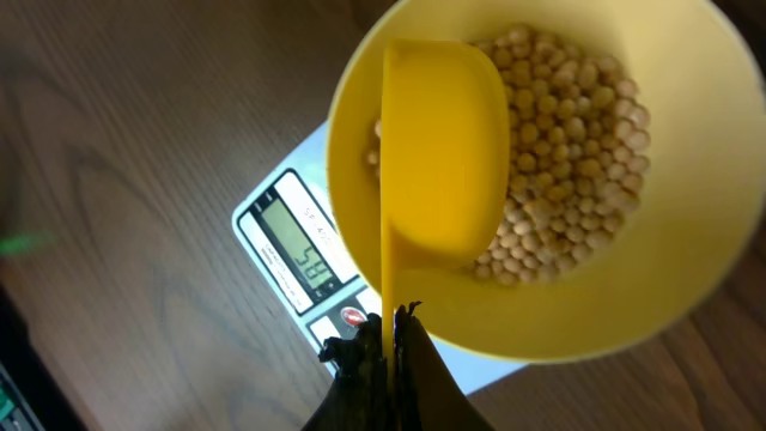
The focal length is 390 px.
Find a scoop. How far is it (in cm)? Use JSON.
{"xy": [445, 129], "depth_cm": 8.3}
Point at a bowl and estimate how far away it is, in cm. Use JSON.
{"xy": [567, 319], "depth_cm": 12.7}
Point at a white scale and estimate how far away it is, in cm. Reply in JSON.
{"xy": [283, 223], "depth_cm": 21.4}
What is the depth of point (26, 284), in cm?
31.9
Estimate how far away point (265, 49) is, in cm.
22.1
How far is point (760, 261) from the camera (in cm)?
16.4
